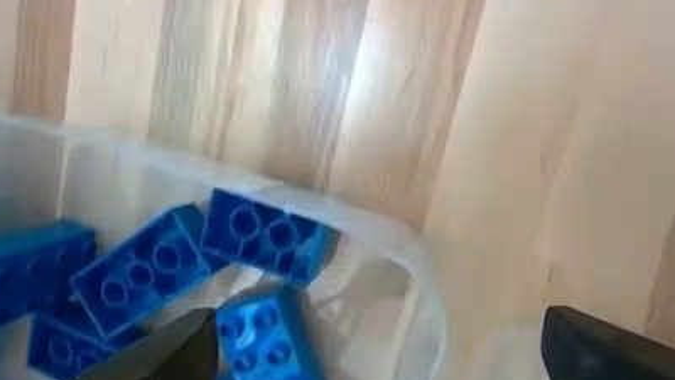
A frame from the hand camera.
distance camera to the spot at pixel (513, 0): 21.3 cm
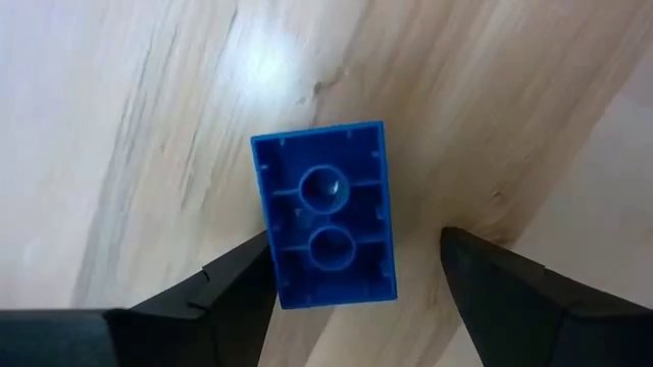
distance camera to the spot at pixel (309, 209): 8.1 cm
